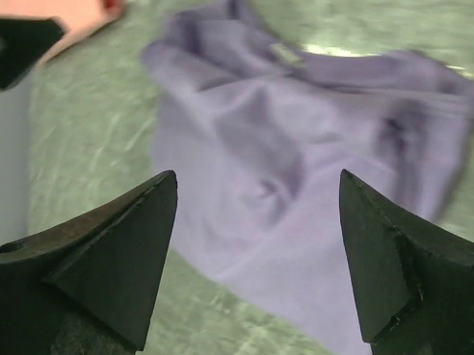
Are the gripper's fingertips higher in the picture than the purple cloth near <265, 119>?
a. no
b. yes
a.

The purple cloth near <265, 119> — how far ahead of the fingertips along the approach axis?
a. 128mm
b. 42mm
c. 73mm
a.

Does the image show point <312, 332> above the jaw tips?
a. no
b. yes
a.

